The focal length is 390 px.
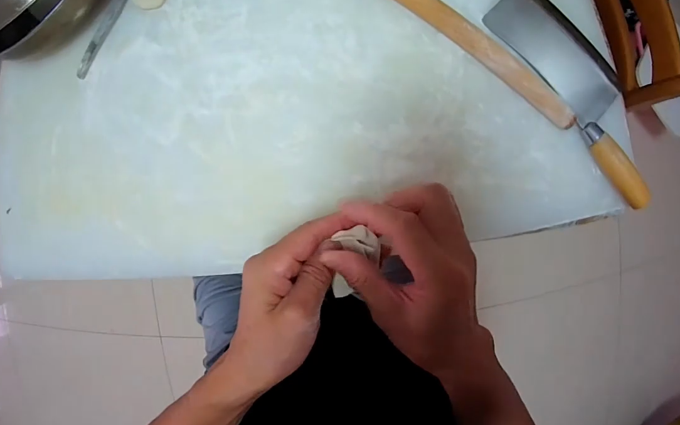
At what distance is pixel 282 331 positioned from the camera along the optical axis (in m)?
0.245

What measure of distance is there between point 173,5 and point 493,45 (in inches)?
13.14

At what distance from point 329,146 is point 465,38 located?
0.547ft

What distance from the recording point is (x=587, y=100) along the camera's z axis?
33.4cm

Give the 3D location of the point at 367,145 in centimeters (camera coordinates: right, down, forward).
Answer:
(2.5, -6.1, 34.5)

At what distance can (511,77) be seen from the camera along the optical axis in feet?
1.082

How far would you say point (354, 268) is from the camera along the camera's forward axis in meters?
0.260

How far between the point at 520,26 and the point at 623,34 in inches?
13.95

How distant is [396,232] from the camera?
0.791 feet

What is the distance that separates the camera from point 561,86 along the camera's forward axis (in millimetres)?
338

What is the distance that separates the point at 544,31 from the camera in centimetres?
34.0

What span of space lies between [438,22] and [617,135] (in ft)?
0.767

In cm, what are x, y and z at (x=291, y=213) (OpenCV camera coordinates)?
(-4.3, 0.1, 34.7)

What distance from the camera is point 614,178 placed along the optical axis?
32.7 cm

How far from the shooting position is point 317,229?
278 mm

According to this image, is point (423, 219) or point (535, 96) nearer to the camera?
point (423, 219)

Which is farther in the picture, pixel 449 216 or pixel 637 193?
pixel 637 193

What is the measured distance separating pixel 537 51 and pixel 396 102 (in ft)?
0.548

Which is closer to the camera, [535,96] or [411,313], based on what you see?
[411,313]

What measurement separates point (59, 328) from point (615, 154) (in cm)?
168.0

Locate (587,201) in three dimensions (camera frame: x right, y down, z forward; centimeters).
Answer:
(26.0, -0.5, 34.5)
